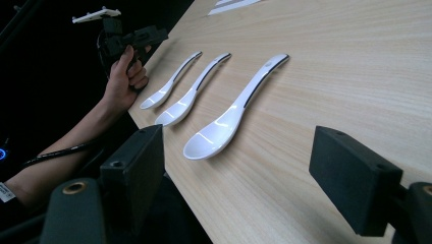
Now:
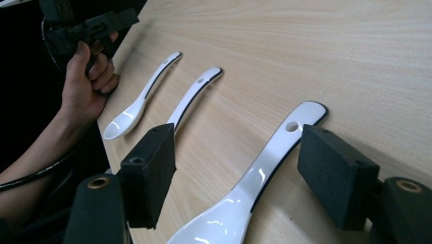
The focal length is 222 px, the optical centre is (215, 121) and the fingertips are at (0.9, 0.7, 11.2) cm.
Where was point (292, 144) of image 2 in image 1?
[266, 73]
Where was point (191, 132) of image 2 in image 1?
[208, 92]
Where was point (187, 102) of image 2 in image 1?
[204, 74]
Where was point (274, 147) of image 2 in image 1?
[257, 76]
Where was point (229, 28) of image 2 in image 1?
[236, 32]
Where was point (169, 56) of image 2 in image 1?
[192, 55]
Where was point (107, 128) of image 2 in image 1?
[143, 103]
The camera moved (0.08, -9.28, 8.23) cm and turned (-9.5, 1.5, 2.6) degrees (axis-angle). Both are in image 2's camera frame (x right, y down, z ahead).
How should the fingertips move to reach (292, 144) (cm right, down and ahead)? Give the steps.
In image 1: (266, 73)
Lens distortion: small
Without the rotation = (266, 73) rotated by (9.5, -1.5, -2.6) degrees = (259, 31)
Parallax in y = 31 - 144 = -113 px
Pixels from centre = 31 - 121 = -90 px
Depth = (focal length * move down - pixels from centre * move ahead) / parallax = (222 * (-9.28) - (-90) * 8.23) / (-113) = (-2060.16 - (-740.7)) / (-113) = -1319.46 / (-113) = 11.7 cm
Right of the camera = (x - centre x) * depth / focal length = (292 - 215) * 11.7 / 222 = 4.1 cm
Down from the camera = (y - centre y) * depth / focal length = (144 - 121) * 11.7 / 222 = 1.2 cm
Offset = (right, down, depth) - fingertips = (4.1, 1.2, 11.7) - (0.9, 0.7, 11.2) = (3.2, 0.5, 0.5) cm
Between the fingers? maybe
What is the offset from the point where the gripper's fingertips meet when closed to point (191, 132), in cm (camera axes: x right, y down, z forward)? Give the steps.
In image 1: (208, 92)
Lens distortion: small
Without the rotation = (208, 92) rotated by (9.5, -1.5, -2.6) degrees = (200, 54)
Parallax in y = 54 - 132 = -78 px
Pixels from centre = 54 - 121 = -67 px
Depth = (focal length * move down - pixels from centre * move ahead) / parallax = (222 * (-9.28) - (-67) * 8.23) / (-78) = (-2060.16 - (-551.41)) / (-78) = -1508.75 / (-78) = 19.3 cm
Right of the camera = (x - centre x) * depth / focal length = (191 - 215) * 19.3 / 222 = -2.1 cm
Down from the camera = (y - centre y) * depth / focal length = (132 - 121) * 19.3 / 222 = 1.0 cm
Offset = (right, down, depth) - fingertips = (-2.1, 1.0, 19.3) - (0.9, 0.7, 11.2) = (-3.0, 0.3, 8.1) cm
Between the fingers? no
